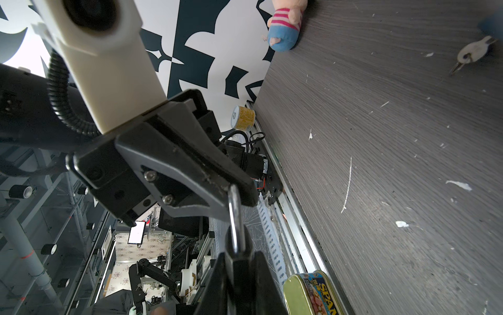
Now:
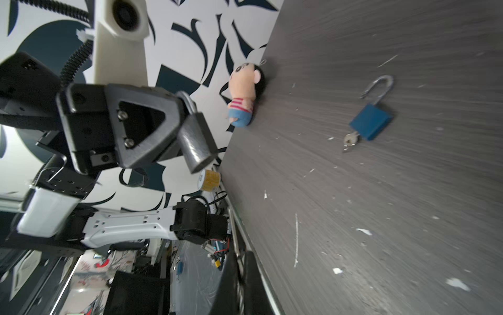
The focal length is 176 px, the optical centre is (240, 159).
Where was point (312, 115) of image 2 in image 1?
[401, 20]
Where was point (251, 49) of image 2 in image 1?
out of view
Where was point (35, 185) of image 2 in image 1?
moved
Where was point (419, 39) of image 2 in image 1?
out of view
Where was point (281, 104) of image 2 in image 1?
[346, 10]
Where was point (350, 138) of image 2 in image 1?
[471, 50]
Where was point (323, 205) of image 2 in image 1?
[395, 150]
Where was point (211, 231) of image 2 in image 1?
[247, 169]
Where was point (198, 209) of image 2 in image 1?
[234, 148]
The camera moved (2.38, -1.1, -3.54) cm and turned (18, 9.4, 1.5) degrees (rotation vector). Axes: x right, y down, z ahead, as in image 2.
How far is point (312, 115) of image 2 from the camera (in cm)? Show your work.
Match in image 1: (401, 20)
Lens distortion: small, but non-square pixels can throw off triangulation
Estimated depth: about 33.5 cm
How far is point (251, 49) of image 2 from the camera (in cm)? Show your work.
Match in image 1: out of view, so can't triangulate
Estimated depth: about 64.7 cm
